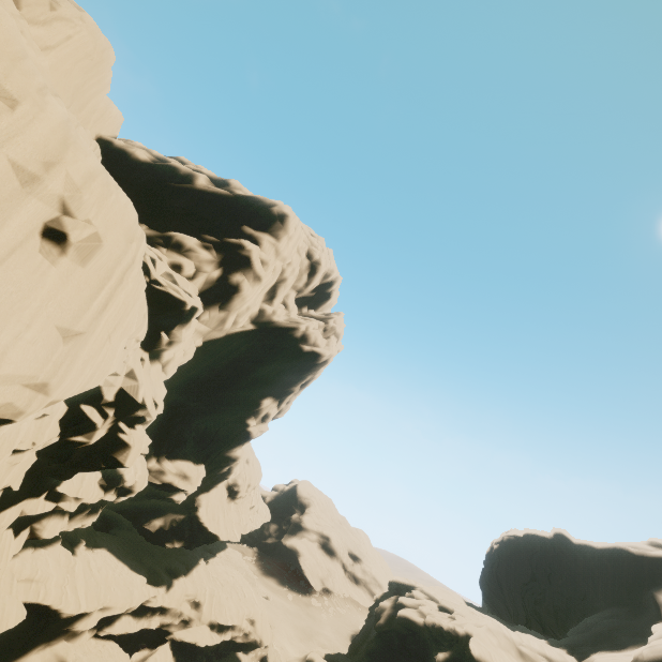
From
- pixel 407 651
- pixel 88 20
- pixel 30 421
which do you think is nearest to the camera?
pixel 30 421

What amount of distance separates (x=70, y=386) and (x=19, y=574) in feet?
70.4

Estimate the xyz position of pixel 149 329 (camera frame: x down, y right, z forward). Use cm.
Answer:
(-11, -1030, 1948)

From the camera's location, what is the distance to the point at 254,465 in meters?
52.4

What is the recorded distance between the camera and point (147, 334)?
771 inches

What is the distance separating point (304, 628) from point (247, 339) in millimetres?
61074

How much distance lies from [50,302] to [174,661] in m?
42.1

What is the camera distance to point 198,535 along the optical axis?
128ft

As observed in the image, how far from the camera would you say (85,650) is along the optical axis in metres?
26.2

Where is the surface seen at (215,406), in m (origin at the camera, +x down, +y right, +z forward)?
(7.90, -12.12, 36.07)

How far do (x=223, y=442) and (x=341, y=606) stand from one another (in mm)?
64489

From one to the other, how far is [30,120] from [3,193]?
2.31 meters

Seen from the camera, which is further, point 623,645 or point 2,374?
point 623,645

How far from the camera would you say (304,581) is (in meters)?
79.5

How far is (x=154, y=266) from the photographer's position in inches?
704

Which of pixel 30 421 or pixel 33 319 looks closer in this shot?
pixel 33 319

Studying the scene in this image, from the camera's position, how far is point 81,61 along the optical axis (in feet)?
60.8

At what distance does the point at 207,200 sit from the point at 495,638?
137ft

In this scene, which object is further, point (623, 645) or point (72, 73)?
point (623, 645)

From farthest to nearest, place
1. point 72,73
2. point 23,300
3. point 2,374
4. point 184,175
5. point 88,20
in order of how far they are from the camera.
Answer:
point 184,175 → point 88,20 → point 72,73 → point 23,300 → point 2,374

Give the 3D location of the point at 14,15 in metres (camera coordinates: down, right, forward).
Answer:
(-11.27, -11.31, 12.29)

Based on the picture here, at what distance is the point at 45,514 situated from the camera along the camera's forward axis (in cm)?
2137

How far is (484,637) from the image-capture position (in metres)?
26.9
